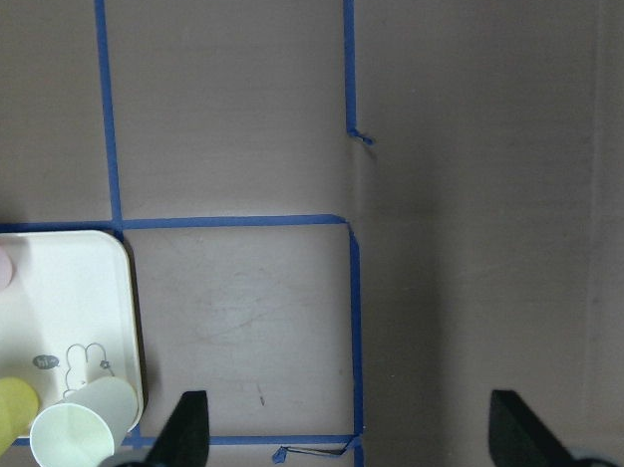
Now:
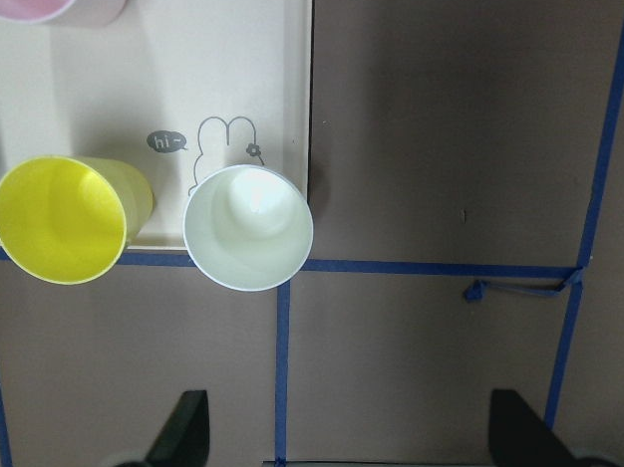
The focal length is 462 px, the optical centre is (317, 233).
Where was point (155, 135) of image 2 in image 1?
[38, 358]
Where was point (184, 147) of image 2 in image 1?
[58, 365]
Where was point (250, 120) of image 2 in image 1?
[100, 345]
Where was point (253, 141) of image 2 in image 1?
[104, 359]
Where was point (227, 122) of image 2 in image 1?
[85, 347]
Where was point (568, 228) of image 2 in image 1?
[342, 406]
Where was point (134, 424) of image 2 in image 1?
out of view
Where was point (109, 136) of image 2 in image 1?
[7, 361]
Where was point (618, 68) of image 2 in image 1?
[354, 294]
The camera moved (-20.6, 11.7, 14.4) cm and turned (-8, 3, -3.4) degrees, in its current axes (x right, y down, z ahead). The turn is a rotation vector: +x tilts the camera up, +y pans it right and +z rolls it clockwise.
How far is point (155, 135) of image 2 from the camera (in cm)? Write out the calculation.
Match in image 1: (38, 358)
Lens distortion: small
With the camera's turn undone = (38, 358) rotated by (8, -3, 3.4) degrees = (6, 276)
Shift in x = 6 - 155 = -149 px
Pixels from centre = 6 - 317 = -311 px
Depth = (focal length * move right - pixels from centre * move ahead) / shift = (462 * (-20.6) - (-311) * 14.4) / (-149) = (-9517.2 - (-4478.4)) / (-149) = -5038.8 / (-149) = 33.8 cm
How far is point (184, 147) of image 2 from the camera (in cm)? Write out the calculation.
Match in image 1: (58, 365)
Lens distortion: small
With the camera's turn undone = (58, 365) rotated by (8, -3, 3.4) degrees = (27, 284)
Shift in x = 27 - 184 = -157 px
Pixels from centre = 27 - 317 = -290 px
Depth = (focal length * move right - pixels from centre * move ahead) / shift = (462 * (-20.6) - (-290) * 14.4) / (-157) = (-9517.2 - (-4176)) / (-157) = -5341.2 / (-157) = 34.0 cm
